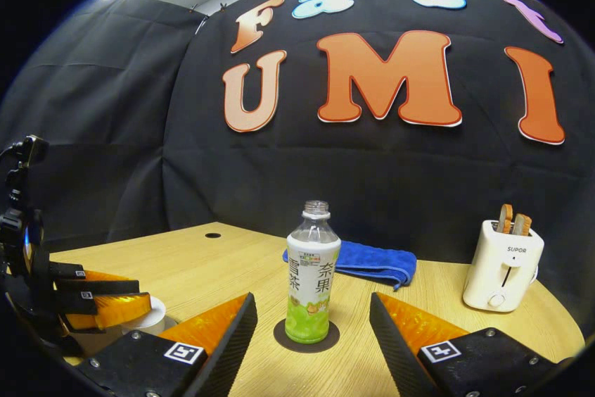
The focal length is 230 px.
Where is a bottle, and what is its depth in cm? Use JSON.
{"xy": [312, 272], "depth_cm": 20.9}
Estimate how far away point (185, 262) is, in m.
0.45
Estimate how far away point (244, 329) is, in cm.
10.5
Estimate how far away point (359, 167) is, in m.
0.52
